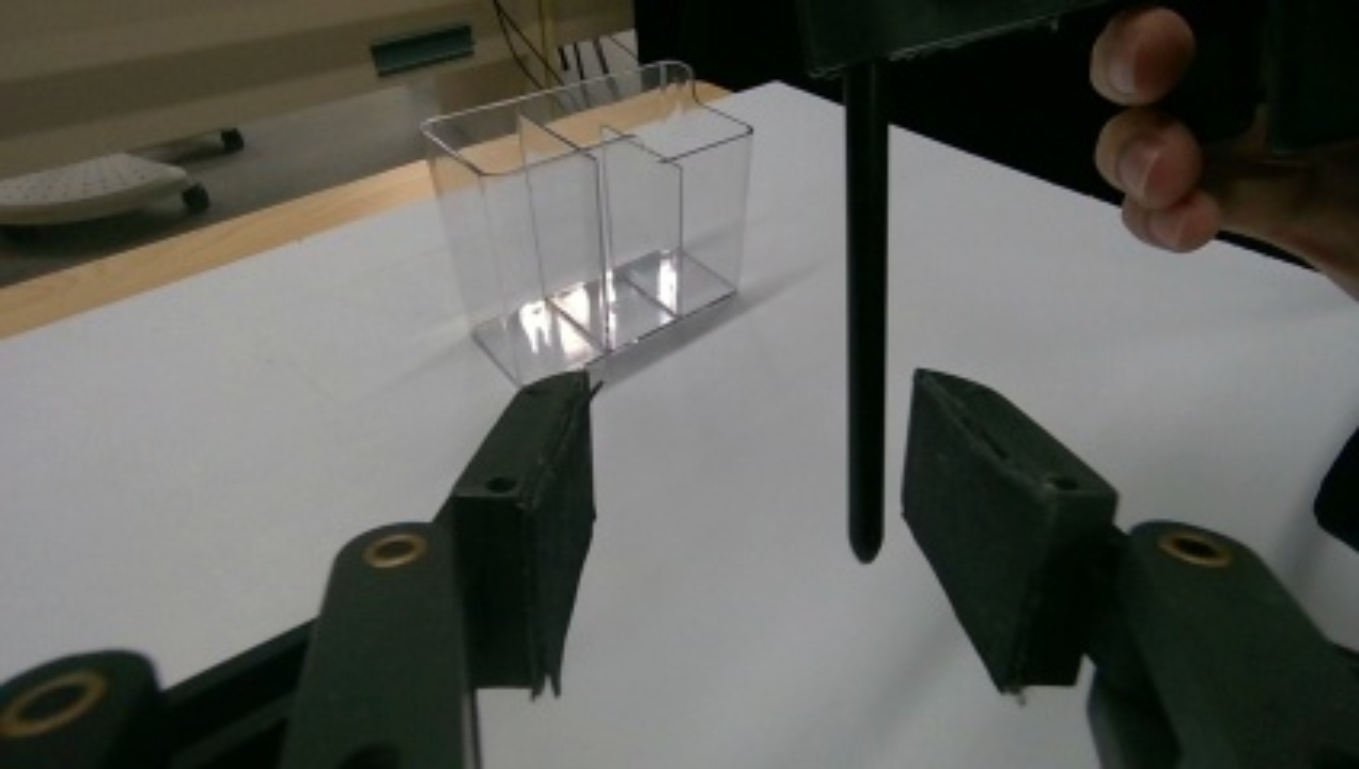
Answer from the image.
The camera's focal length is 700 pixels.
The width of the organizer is 5 inches.
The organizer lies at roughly 10 inches from the camera.
